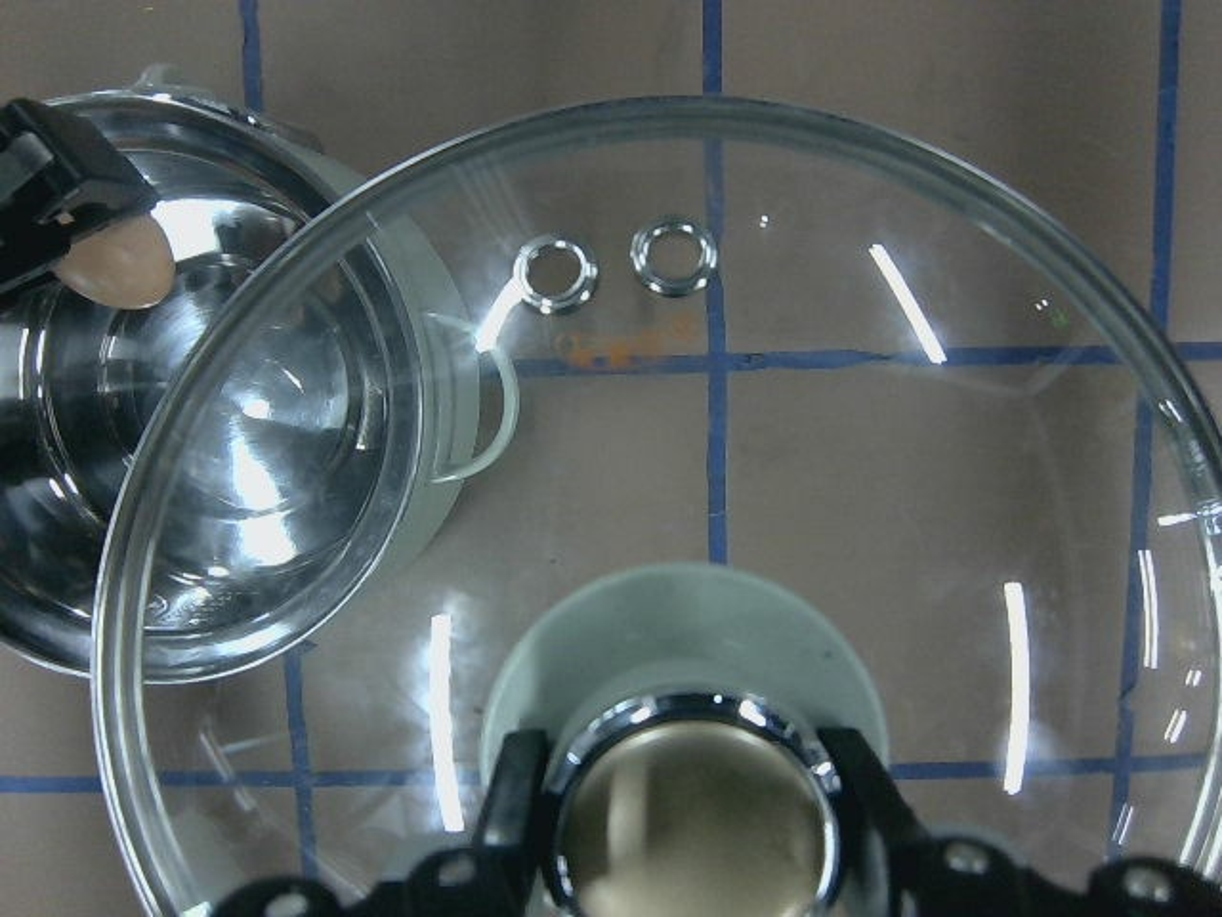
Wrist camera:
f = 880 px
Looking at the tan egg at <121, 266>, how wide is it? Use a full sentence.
The physical width of the tan egg at <121, 266> comes out to 3.4 centimeters.
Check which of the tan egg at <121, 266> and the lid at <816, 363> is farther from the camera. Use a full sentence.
Depth comparison of the tan egg at <121, 266> and the lid at <816, 363>: the farther is the lid.
